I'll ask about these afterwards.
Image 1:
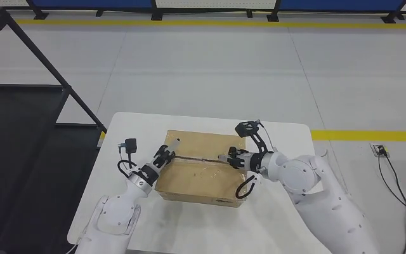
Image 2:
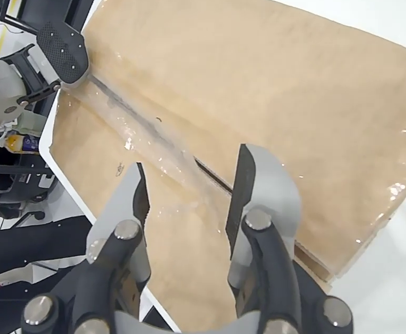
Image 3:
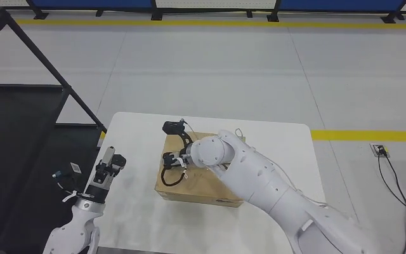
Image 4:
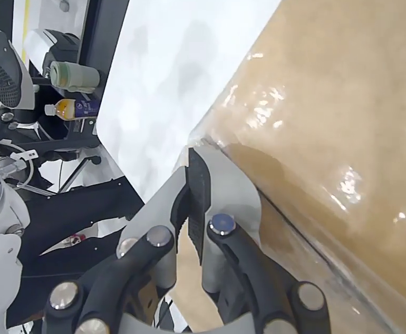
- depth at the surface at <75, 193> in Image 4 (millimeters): 833
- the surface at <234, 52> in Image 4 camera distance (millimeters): 292
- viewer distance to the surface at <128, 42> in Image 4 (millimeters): 412
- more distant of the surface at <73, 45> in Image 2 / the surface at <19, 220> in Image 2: surface at <19, 220> in Image 2
